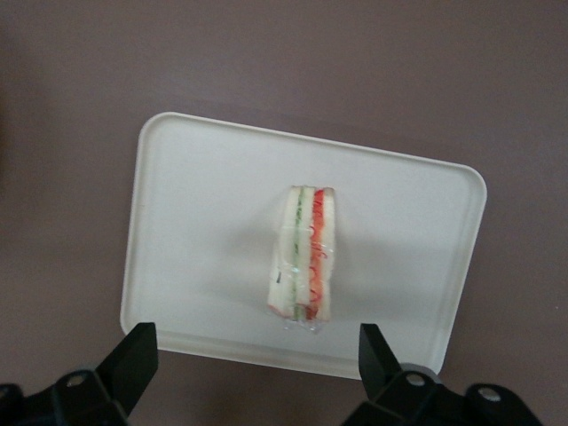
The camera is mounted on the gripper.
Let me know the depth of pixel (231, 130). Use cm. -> approx. 36.5 centimetres
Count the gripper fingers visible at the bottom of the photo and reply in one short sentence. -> There are two gripper fingers.
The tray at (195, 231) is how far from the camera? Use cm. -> approx. 38.1 centimetres
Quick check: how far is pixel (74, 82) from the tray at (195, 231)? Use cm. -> approx. 19.9 centimetres
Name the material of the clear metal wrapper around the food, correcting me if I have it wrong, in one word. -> Plastic
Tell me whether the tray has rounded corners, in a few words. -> Yes, it does.
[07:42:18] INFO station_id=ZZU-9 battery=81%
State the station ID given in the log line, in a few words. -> ZZU-9
